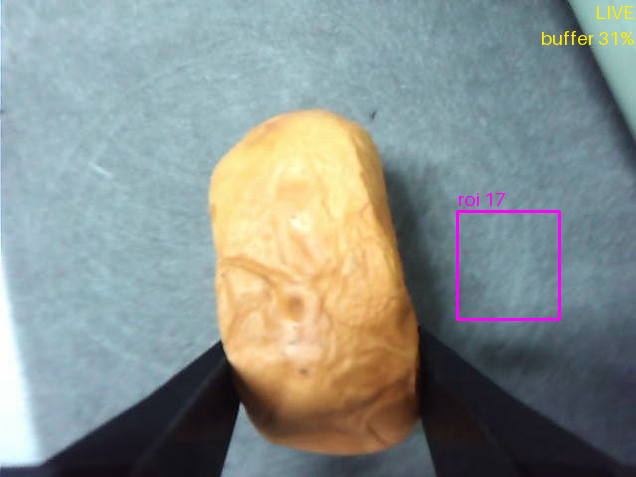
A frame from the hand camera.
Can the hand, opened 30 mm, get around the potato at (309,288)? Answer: no
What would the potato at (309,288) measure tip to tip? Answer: It measures roughly 81 mm.
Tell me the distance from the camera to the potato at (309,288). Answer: I'd say 93 mm.
